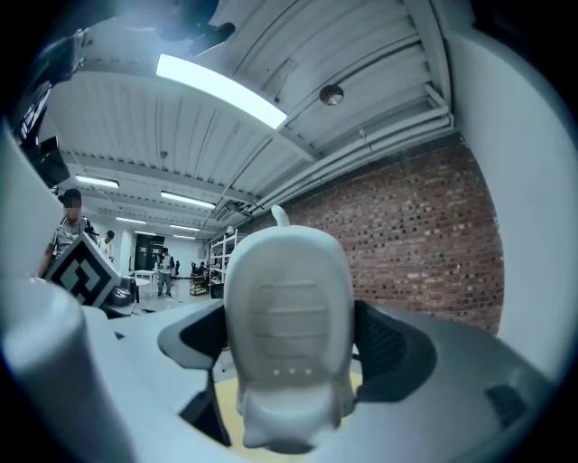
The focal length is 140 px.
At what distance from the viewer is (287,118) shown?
3.296 ft

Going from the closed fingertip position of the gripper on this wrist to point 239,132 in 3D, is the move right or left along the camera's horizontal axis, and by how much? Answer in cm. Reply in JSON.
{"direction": "left", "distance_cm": 62.4}

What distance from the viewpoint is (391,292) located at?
117.2 cm

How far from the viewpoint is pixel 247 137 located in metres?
1.514

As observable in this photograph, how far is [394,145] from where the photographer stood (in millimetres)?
1127

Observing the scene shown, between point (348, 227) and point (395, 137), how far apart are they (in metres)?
1.164

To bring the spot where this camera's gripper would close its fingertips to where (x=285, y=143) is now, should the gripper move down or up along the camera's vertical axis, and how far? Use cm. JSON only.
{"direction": "up", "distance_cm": 113.4}

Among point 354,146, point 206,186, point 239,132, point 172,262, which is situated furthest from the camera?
point 172,262

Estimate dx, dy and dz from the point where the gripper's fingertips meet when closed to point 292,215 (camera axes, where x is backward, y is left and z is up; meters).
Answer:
(-2.396, -0.047, 0.391)

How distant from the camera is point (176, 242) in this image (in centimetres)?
461.4

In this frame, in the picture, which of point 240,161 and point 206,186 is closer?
point 240,161

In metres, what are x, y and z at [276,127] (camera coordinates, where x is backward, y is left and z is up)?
(-1.097, 0.125, 1.003)

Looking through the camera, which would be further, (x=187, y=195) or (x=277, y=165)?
(x=187, y=195)

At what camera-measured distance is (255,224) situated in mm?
3470

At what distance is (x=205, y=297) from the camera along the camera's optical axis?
378.2 cm

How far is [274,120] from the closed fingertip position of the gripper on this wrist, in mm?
1415

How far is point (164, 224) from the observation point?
12.717 ft

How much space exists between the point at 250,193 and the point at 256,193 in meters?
0.146

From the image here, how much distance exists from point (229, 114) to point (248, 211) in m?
2.061

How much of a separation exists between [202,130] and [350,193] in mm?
2092

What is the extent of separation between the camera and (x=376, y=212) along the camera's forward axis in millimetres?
1421

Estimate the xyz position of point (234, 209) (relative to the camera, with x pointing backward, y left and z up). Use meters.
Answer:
(-3.252, 1.397, 0.618)

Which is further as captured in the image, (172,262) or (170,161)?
(172,262)

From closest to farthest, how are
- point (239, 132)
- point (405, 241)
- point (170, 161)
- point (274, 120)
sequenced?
point (274, 120) → point (405, 241) → point (239, 132) → point (170, 161)

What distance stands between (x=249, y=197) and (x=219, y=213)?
117.2cm

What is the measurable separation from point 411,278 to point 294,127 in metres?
2.109

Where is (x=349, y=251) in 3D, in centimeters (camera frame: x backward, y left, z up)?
(-160.8, -74.6, -22.3)
